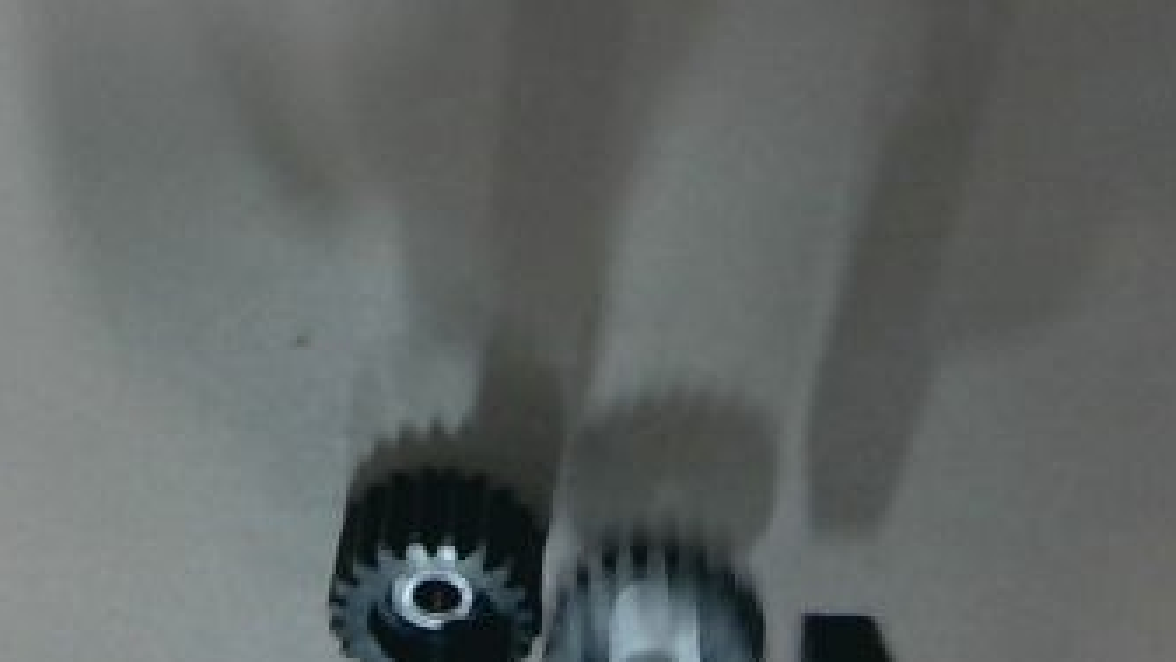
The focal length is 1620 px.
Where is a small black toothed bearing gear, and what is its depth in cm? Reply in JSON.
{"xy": [439, 548], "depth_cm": 16.0}
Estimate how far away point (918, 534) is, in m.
0.170
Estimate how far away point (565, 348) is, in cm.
16.0
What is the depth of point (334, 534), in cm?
17.2
